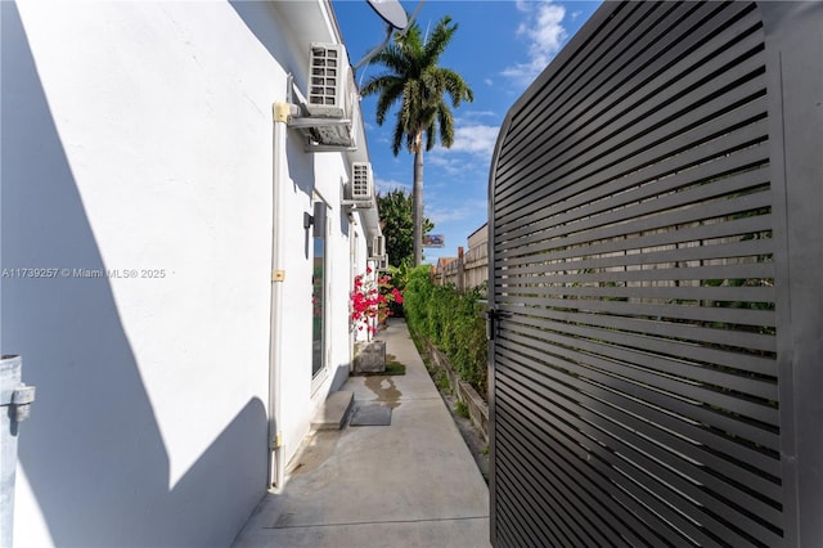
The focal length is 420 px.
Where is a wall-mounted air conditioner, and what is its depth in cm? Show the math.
Position in the image: (328, 100)
Endpoints: (327, 149), (329, 44)
Size in the image = √((329 - 327)² + (149 - 44)²) = 105 px
Actual size ≈ 73.3 cm
Depth = focal length × actual size / size in the image = 420 × 73.3 / 105 = 293.2 cm
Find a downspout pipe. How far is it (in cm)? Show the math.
Position in the image: (275, 290)
Endpoints: (275, 486), (279, 104)
Size in the image = √((279 - 275)² + (486 - 104)²) = 382 px
Actual size ≈ 253.0 cm
Depth = focal length × actual size / size in the image = 420 × 253.0 / 382 = 278.2 cm
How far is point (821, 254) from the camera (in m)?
1.557
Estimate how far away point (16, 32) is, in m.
1.765
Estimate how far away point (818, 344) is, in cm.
155.9
